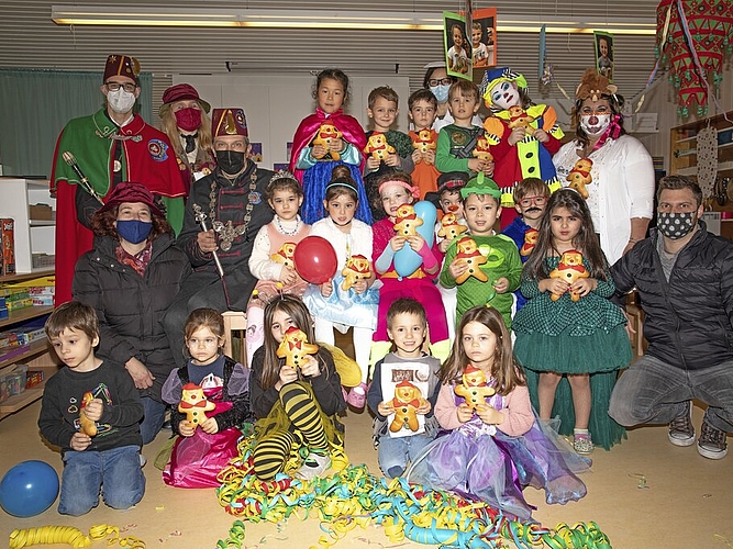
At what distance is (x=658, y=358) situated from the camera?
3514 millimetres

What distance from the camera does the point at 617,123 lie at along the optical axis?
4.20 meters

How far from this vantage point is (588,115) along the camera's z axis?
13.7ft

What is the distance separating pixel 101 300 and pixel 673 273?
10.6ft

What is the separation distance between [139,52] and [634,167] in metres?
7.66

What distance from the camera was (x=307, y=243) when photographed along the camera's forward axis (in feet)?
11.6

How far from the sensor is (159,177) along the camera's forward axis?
439cm

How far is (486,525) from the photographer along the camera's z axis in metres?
2.49

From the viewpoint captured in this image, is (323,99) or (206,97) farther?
(206,97)

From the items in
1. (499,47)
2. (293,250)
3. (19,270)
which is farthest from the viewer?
(499,47)

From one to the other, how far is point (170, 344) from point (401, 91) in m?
7.44

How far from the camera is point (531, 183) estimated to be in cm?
386

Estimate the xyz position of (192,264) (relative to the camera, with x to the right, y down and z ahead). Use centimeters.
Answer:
(-114, -7, 408)

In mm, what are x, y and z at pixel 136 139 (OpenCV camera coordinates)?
(-1644, -964, 4441)

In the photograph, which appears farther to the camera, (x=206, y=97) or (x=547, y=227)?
(x=206, y=97)

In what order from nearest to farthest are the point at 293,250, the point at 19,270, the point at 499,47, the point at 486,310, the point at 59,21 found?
the point at 486,310 < the point at 293,250 < the point at 19,270 < the point at 59,21 < the point at 499,47

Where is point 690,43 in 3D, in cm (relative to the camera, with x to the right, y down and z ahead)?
(213, -152, 403)

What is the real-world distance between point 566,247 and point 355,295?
1.26 m

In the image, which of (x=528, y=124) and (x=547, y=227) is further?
(x=528, y=124)

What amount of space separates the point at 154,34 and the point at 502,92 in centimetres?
624

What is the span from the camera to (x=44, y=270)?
4.91m

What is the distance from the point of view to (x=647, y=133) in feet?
35.8

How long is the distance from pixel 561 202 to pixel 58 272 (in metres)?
3.36
